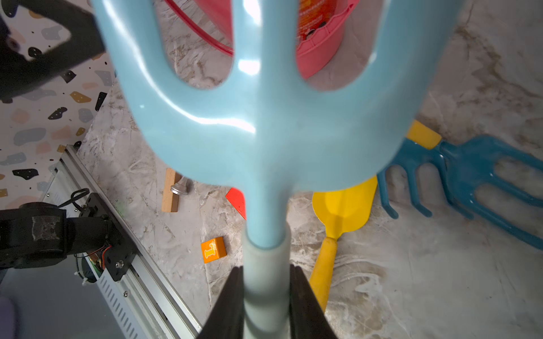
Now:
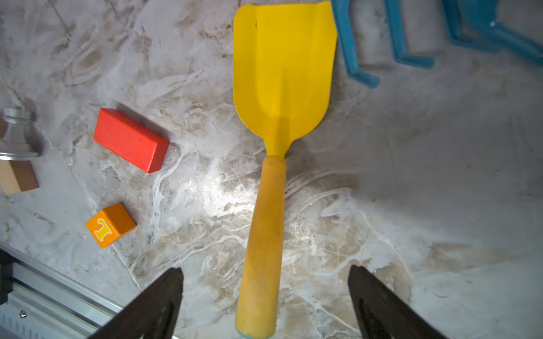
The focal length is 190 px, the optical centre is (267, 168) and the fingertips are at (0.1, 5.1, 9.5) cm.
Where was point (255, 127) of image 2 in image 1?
[321, 217]
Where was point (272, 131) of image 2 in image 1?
[331, 222]
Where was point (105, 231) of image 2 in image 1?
[211, 252]
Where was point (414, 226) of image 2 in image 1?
[426, 322]
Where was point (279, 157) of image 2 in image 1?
[334, 240]
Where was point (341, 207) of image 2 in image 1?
[370, 288]
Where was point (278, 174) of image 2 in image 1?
[332, 250]
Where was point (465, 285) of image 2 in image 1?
out of view
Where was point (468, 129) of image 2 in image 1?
[464, 260]
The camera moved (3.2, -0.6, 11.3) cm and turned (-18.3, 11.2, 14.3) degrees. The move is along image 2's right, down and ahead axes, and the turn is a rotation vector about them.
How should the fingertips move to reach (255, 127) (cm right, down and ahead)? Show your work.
Same point in image 1: (321, 217)
Lens distortion: small
Corrected for the turn = (321, 217) rotated by (18.3, -11.2, -14.3) degrees = (284, 146)
Disparity in x = 284 - 255 = 29 px
Pixels from centre = 284 - 267 = 17 px
Depth = (focal length * move right - pixels from centre * move ahead) / disparity = (190 * 3.2 - 17 * 11.3) / 29 = (608 - 192.1) / 29 = 415.9 / 29 = 14.3 cm
Right of the camera ≈ -0.9 cm
Down from the camera ≈ -2.9 cm
Offset = (right, down, depth) - fingertips = (-0.9, -2.9, 14.3) - (0.1, 5.1, 9.5) = (-1.0, -8.0, 4.8) cm
Is that point where the fingertips would close? no
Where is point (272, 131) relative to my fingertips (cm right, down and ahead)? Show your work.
Same point in image 1: (331, 222)
Lens distortion: small
Corrected for the turn = (331, 222) rotated by (18.3, -11.2, -14.3) degrees = (294, 148)
Disparity in x = 294 - 272 = 22 px
Pixels from centre = 294 - 267 = 27 px
Depth = (focal length * move right - pixels from centre * move ahead) / disparity = (190 * 3.2 - 27 * 11.3) / 22 = (608 - 305.1) / 22 = 302.9 / 22 = 13.8 cm
Right of the camera ≈ 0.4 cm
Down from the camera ≈ -2.5 cm
Offset = (right, down, depth) - fingertips = (0.4, -2.5, 13.8) - (0.1, 5.1, 9.5) = (0.3, -7.6, 4.3) cm
Is that point where the fingertips would close? no
